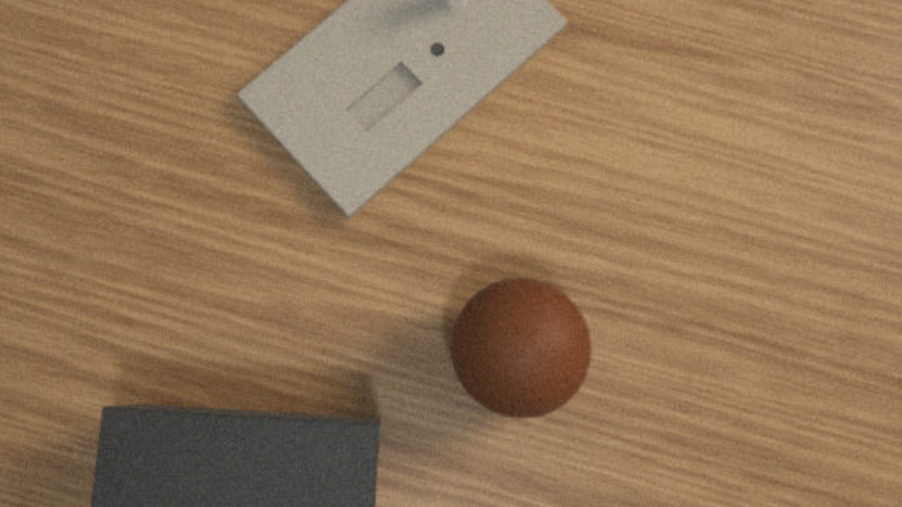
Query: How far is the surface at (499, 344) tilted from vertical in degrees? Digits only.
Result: 66
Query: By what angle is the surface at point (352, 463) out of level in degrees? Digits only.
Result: 0
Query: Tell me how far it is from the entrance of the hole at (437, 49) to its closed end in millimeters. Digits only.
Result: 7
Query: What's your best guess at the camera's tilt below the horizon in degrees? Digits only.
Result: 80
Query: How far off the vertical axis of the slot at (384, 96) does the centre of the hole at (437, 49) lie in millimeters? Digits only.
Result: 33
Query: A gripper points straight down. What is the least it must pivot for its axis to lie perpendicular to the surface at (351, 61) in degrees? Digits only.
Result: 0
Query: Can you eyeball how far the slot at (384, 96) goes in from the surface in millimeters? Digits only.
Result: 3
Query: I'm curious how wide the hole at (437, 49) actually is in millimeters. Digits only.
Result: 7
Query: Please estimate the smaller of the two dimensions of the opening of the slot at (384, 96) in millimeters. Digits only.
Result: 14
